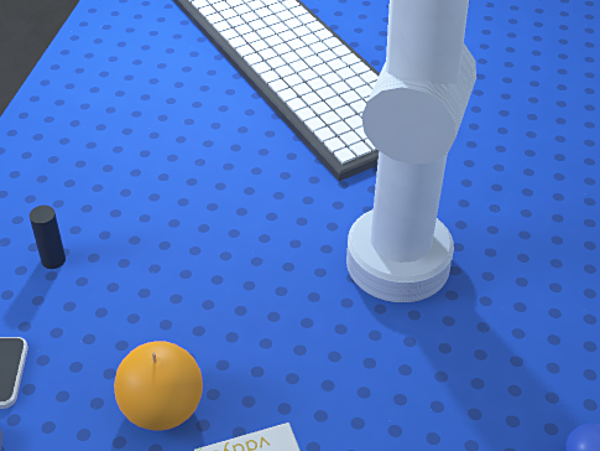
Question: Roughly how far is the ball near (593,450) from the keyboard near (282,55) in the actual scene? Round it. Reply in plain English.
Answer: I get 22 in.

Question: Tell me how far into the scene the keyboard near (282,55) sits, measured from the camera. Round it. Reply in plain English.
Answer: About 42 in from the camera.

Question: Compute the depth of the cylinder near (47,237) in camera coordinates. Round it. Reply in plain English.
Answer: 33 in from the camera.

Question: what is distance of pixel (197,8) to the camera
Round it. Reply in plain English.
Answer: 45 in from the camera.

